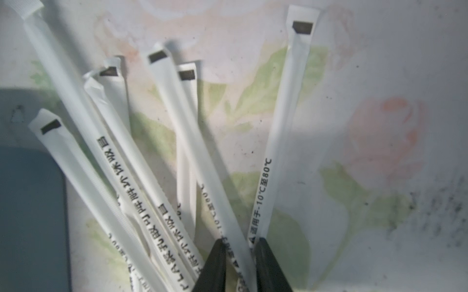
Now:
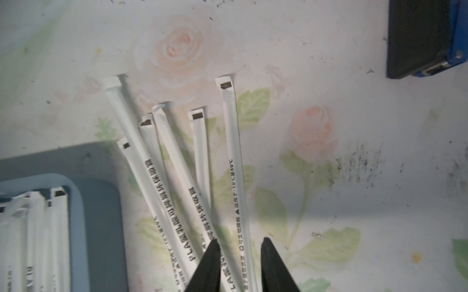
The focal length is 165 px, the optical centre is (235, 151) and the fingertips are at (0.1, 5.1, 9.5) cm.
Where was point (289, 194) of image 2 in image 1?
[321, 230]
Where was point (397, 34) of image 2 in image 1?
out of view
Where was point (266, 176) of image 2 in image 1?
[290, 196]
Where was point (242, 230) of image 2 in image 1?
[243, 268]
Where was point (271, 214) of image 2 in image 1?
[288, 254]
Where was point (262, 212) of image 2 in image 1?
[275, 248]
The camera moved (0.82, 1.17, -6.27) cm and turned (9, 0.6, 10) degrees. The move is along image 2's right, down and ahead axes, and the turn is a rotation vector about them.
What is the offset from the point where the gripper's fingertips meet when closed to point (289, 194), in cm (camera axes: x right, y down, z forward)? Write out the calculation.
Same point in image 1: (321, 230)
Lens distortion: small
With the camera's turn undone = (321, 230) rotated by (-9, -0.6, -10) degrees = (342, 246)
Disparity in x = 342 - 289 = 53 px
Pixels from centre = 342 - 235 = 107 px
Depth = (focal length · move right - pixels from centre · move ahead) / disparity = (165 · 0.82 - 107 · (-6.27)) / 53 = (135.3 - (-670.89)) / 53 = 806.19 / 53 = 15.2 cm
Right of the camera ≈ 4.9 cm
Down from the camera ≈ 3.7 cm
From the fingertips = (right, down, depth) - fingertips = (4.9, 3.7, 15.2) - (0.1, 5.1, 9.5) = (4.8, -1.4, 5.7) cm
Between the fingers? no
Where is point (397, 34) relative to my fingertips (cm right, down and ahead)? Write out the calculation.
Same point in image 1: out of view, so can't triangulate
Estimated depth ≈ 15.1 cm
Right of the camera ≈ 14.8 cm
Down from the camera ≈ -10.1 cm
From the fingertips = (right, down, depth) - fingertips = (14.8, -10.1, 15.1) - (0.1, 5.1, 9.5) = (14.7, -15.2, 5.6) cm
Between the fingers? no
